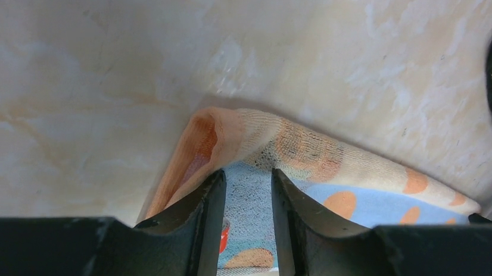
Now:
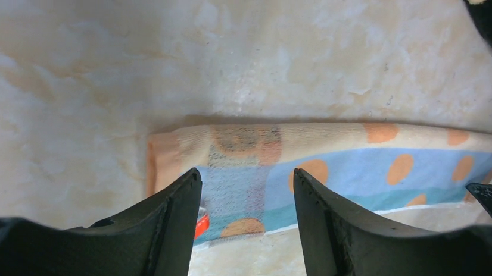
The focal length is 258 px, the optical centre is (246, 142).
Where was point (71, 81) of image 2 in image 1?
[9, 126]
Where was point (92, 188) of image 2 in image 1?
hidden
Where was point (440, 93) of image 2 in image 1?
[442, 159]
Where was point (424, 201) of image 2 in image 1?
hidden
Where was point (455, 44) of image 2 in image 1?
[466, 114]
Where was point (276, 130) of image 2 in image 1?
moved
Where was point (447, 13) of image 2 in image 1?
[469, 83]
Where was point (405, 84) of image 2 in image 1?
[416, 149]
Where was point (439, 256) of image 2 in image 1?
on the gripper
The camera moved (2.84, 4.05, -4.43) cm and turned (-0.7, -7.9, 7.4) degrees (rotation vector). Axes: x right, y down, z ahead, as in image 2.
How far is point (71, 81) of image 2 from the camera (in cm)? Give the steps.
Same point in image 1: (9, 126)
Lens distortion: small
Corrected for the turn = (9, 126) rotated by (0.7, 7.9, -7.4) degrees = (67, 150)
Disparity in y = 150 - 81 = 69 px
Pixels from centre = 150 - 142 = 8 px
Depth = (focal length * move down - pixels from centre * move ahead) / disparity = (258 * 4.05 - 8 * (-4.43)) / 69 = (1044.9 - (-35.44)) / 69 = 1080.34 / 69 = 15.7 cm
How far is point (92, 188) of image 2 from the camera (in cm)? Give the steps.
Same point in image 1: hidden, so can't triangulate
Depth ≈ 18.7 cm
